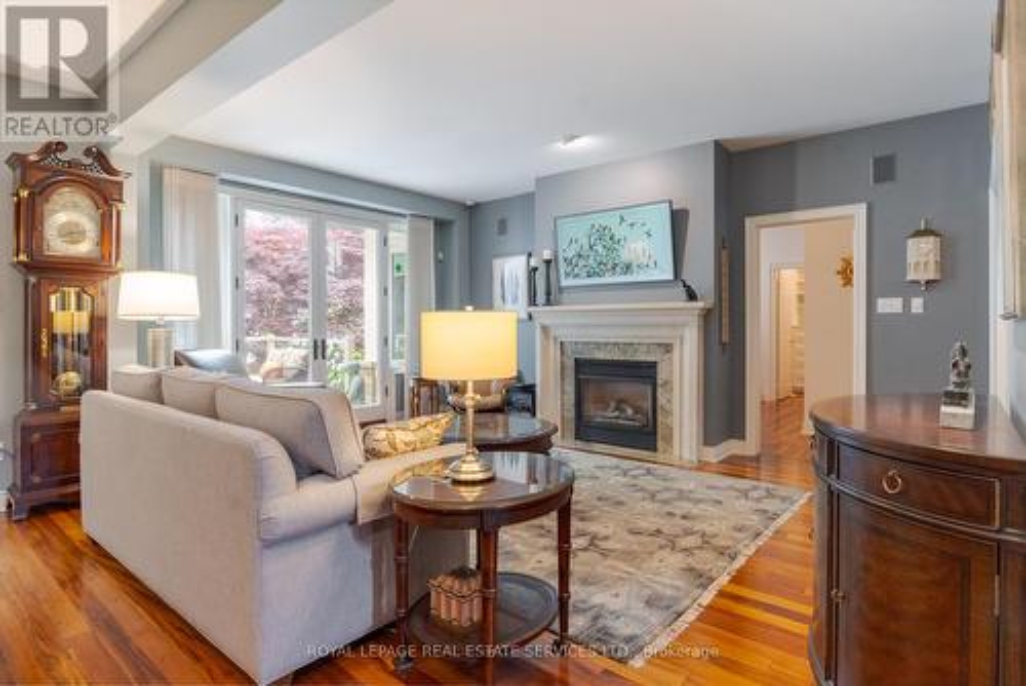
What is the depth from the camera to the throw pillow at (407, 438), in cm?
209.6
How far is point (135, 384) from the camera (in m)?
2.66
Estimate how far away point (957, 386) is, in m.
1.44
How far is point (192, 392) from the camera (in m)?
2.29
